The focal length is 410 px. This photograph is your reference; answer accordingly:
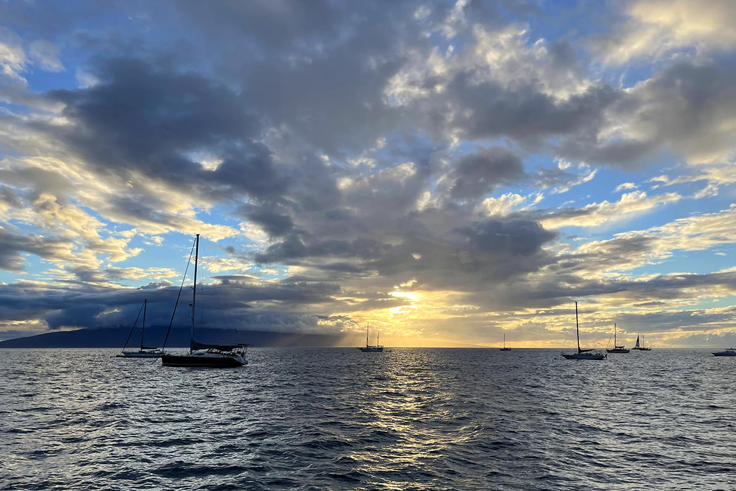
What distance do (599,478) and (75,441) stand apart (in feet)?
106

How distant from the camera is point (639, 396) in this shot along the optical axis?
55771mm

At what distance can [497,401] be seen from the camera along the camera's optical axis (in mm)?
49063

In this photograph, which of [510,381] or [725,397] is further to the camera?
[510,381]

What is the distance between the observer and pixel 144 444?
1073 inches

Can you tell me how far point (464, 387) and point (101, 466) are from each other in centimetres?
5374

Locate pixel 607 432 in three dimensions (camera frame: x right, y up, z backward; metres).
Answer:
(18.79, -14.74, -32.33)

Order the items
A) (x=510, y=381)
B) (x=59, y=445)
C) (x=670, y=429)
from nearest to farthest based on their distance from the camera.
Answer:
(x=59, y=445), (x=670, y=429), (x=510, y=381)

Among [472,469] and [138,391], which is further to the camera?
[138,391]

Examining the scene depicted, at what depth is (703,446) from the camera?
27985mm

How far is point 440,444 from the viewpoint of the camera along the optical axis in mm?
28122

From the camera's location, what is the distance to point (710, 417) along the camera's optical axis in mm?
39299

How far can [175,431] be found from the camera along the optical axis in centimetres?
3138

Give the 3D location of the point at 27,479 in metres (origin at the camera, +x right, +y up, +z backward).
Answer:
(-16.39, -11.31, -19.89)

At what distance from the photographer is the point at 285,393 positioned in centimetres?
5647

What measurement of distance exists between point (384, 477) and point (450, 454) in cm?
626

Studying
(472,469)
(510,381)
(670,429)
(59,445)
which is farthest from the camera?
(510,381)

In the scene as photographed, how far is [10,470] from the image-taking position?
21.1 meters

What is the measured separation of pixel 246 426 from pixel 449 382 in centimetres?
4994

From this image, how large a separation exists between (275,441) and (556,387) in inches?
2170

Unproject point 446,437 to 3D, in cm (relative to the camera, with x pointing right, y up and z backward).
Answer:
(576, -1414, -3023)

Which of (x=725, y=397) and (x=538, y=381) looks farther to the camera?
(x=538, y=381)

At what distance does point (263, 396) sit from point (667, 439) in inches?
1663
